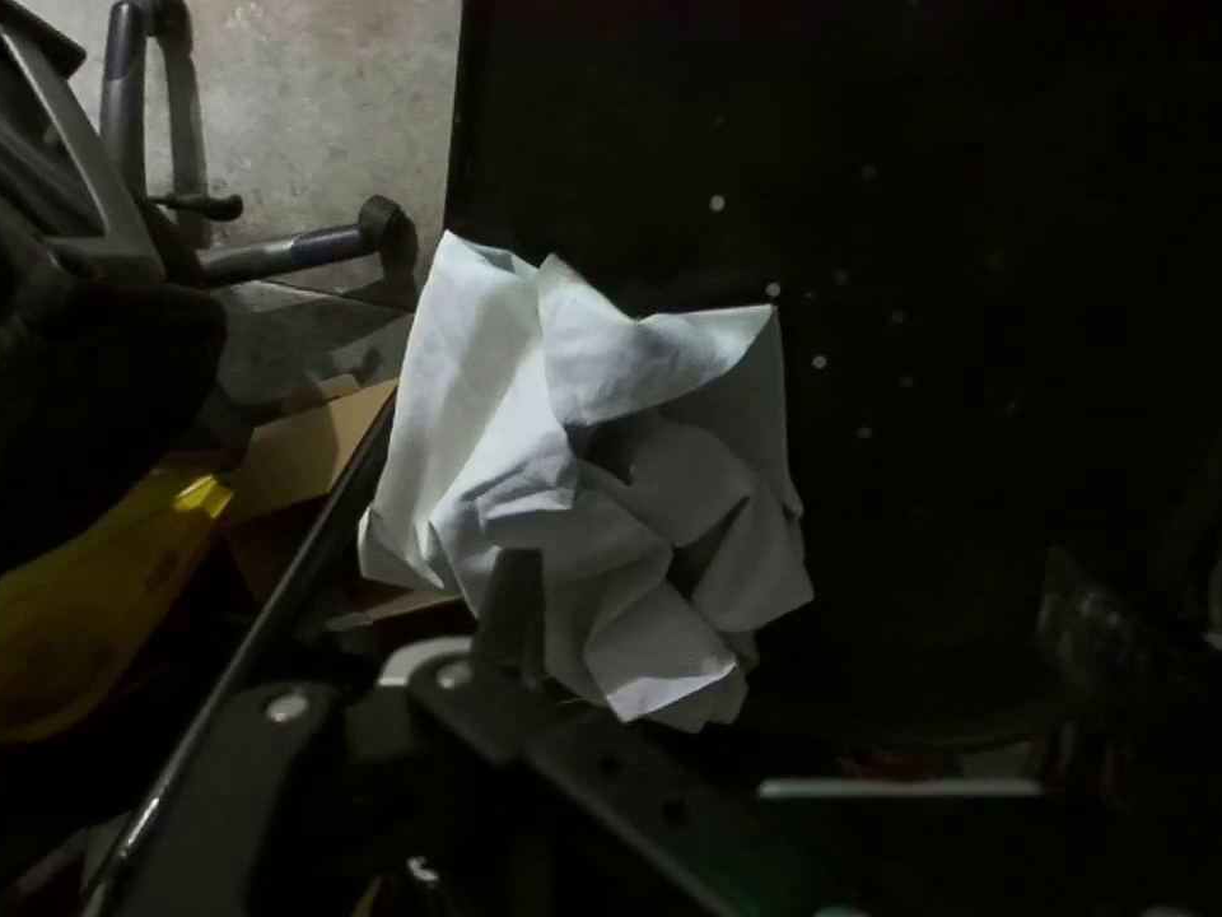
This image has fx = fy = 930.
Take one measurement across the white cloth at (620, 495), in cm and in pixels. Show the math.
Real size: about 19.3 cm
Endpoints: (390, 444), (799, 536)
Size in the image = sqrt((799 - 390)^2 + (536 - 444)^2) = 419 px
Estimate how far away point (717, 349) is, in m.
0.341
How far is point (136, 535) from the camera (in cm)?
129.6
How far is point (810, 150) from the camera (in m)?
0.416
